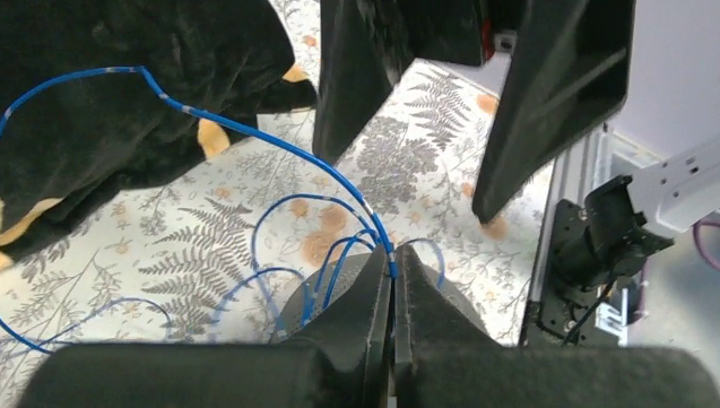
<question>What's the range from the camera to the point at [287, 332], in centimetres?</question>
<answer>Close to 39.7 cm.</answer>
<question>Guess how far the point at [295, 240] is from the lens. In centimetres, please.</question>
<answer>Depth: 51.9 cm.</answer>
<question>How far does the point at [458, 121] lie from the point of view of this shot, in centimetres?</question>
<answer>About 68.5 cm from the camera.</answer>
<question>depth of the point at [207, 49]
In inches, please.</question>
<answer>Roughly 18.5 in.</answer>
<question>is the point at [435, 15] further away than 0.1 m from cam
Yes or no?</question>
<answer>yes</answer>
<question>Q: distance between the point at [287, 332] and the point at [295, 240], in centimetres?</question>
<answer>The distance is about 13.8 cm.</answer>
